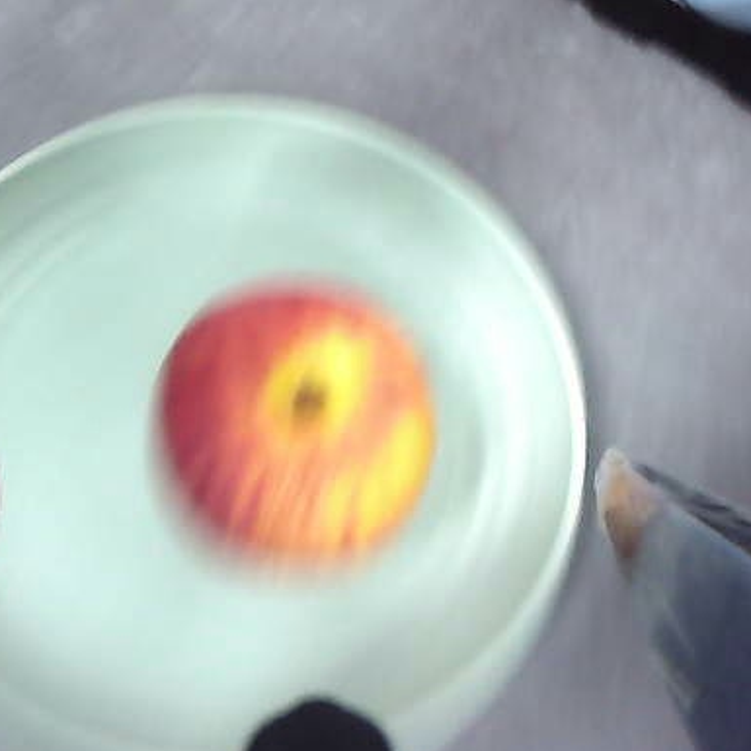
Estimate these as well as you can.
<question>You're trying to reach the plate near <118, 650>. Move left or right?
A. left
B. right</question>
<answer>A</answer>
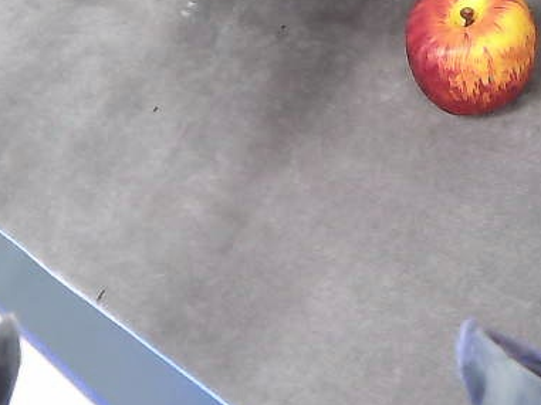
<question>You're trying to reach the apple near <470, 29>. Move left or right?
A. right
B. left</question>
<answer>A</answer>
